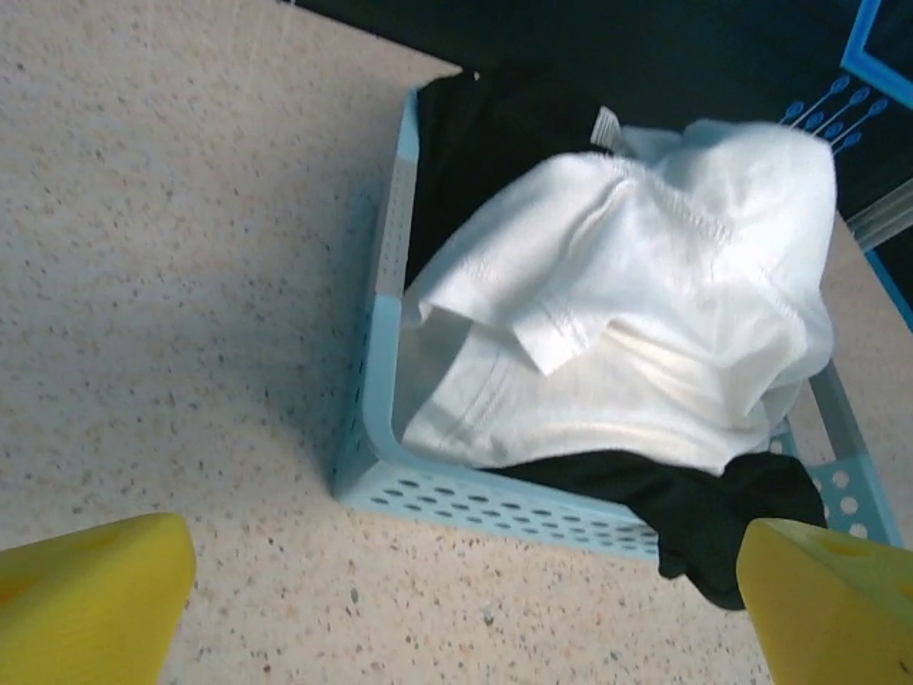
Which direction must the black garment at pixel [702, 513] be moved, horizontally, to be centred in the photograph?
left
which way does the basket at pixel [378, 477] move in the image to get to the white fabric at pixel [629, 306], up or down?
up
Horizontally in the photo, is the path from the basket at pixel [378, 477] to the white fabric at pixel [629, 306] to the right or to the left?
right
Looking at the gripper camera image, is the white fabric at pixel [629, 306] narrower than 4.5 centimeters? True or false?
false
Vertically in the image, from the black garment at pixel [702, 513] to the white fabric at pixel [629, 306]: up or down?
up
